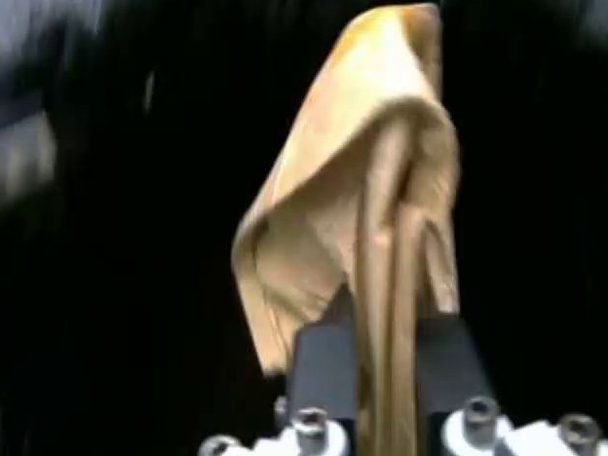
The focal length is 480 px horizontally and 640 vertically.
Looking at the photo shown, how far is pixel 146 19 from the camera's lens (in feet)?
0.588

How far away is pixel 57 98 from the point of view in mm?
177

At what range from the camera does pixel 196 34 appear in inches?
7.45

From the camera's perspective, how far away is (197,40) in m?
0.190
